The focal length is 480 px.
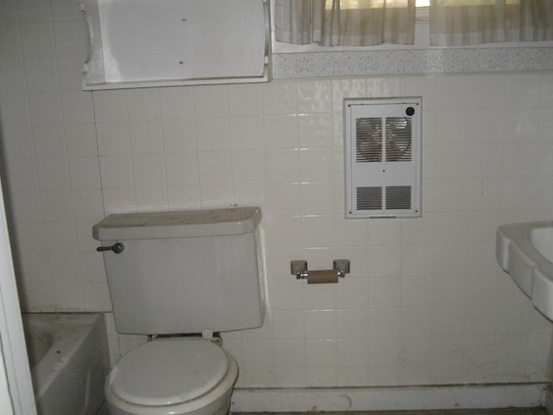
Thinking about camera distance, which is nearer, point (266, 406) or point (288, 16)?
point (288, 16)

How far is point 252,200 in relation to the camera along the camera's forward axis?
6.03 feet

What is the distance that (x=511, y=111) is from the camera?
1762mm

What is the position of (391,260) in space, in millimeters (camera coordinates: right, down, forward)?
(446, 205, 1874)

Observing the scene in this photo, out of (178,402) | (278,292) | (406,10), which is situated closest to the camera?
(178,402)

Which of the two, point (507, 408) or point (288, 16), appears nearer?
point (288, 16)

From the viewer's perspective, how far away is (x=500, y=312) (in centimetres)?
190

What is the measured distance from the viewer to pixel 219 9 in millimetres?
1722

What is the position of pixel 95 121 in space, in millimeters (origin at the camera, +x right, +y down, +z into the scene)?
(-677, -323, 1806)

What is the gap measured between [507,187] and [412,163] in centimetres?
37

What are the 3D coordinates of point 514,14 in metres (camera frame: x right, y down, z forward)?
(0.78, -0.63, 1.61)

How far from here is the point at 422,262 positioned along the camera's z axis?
6.14 feet

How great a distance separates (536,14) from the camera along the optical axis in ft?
5.26

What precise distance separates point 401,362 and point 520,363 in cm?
47

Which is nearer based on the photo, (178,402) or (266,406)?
(178,402)

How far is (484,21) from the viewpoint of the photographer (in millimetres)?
1605

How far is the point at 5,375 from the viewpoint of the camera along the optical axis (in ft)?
1.60

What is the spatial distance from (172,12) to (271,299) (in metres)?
1.13

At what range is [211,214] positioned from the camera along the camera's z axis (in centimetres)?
177

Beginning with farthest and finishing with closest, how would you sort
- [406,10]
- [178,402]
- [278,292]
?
[278,292] > [406,10] > [178,402]

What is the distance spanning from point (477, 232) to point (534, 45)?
0.68 metres

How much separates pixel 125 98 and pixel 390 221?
1.09 meters

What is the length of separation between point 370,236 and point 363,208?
0.38 ft
